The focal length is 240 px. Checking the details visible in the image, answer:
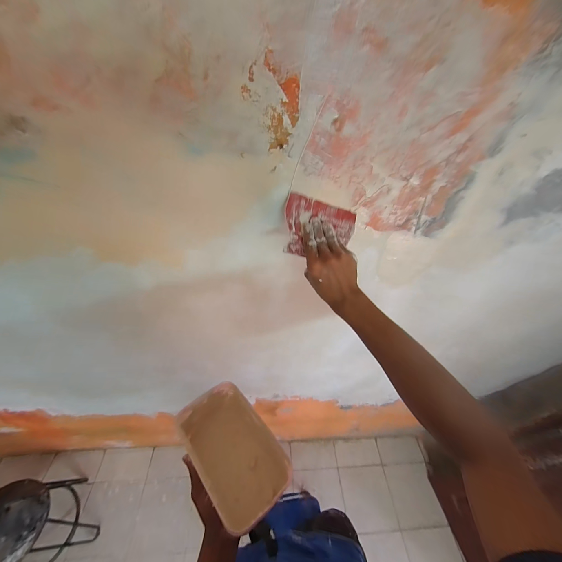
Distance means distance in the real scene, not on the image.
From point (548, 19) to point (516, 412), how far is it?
1433mm

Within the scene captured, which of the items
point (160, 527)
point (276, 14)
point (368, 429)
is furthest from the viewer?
point (368, 429)

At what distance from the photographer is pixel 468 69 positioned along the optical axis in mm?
292

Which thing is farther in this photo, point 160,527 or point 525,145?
point 160,527

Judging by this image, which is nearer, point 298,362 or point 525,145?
point 525,145

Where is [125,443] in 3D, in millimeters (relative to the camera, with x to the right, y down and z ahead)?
(-1006, 1048, 1538)

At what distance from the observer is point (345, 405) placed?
1.187 m

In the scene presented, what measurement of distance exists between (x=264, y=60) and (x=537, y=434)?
1.613m

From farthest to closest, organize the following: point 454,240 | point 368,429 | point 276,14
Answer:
point 368,429
point 454,240
point 276,14

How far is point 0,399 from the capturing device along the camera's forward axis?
0.910m

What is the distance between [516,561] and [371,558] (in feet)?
5.840

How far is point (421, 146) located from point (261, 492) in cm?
57.1

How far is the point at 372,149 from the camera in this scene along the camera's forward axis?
34.8cm

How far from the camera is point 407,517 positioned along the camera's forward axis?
140.1 cm

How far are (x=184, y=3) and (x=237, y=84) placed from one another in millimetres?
78

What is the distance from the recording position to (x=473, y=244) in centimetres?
48.5

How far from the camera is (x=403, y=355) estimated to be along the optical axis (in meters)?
0.331

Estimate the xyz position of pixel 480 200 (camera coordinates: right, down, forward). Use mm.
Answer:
(345, -139, 413)

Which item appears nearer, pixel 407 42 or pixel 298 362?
pixel 407 42

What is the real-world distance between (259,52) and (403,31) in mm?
161

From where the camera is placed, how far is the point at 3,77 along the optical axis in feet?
0.877

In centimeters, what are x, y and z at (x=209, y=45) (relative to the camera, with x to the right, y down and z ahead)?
(-7.9, -26.0, 26.2)

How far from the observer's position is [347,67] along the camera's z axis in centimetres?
28.3
